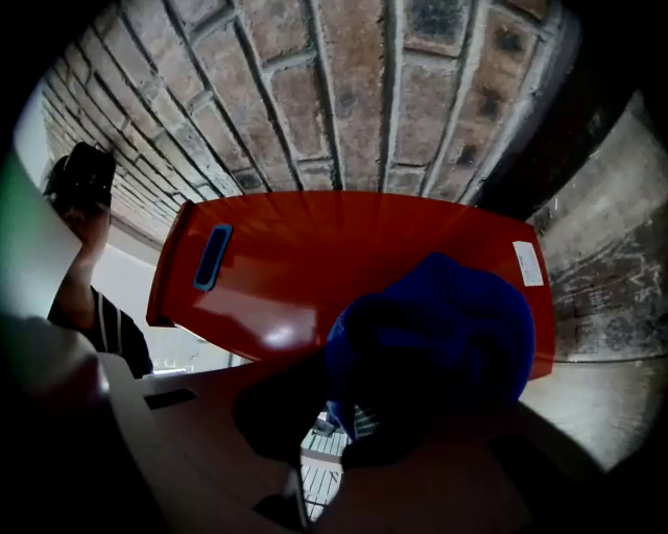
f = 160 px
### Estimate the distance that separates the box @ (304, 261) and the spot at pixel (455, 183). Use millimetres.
212 mm

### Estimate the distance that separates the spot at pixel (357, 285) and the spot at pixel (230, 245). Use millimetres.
143 mm

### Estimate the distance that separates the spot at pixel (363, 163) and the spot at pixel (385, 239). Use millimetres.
111 mm

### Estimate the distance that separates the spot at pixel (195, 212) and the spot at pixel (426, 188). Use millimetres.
342 mm

